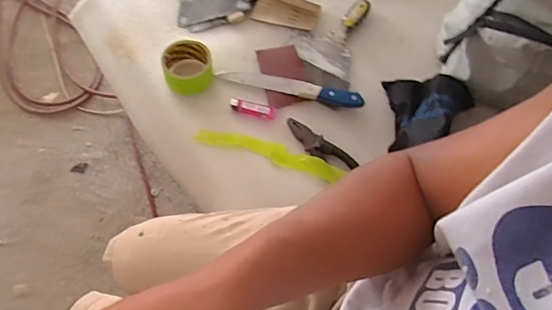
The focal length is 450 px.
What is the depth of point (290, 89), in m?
0.769
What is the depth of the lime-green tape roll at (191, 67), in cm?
79.1
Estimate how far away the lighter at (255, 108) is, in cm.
77.3
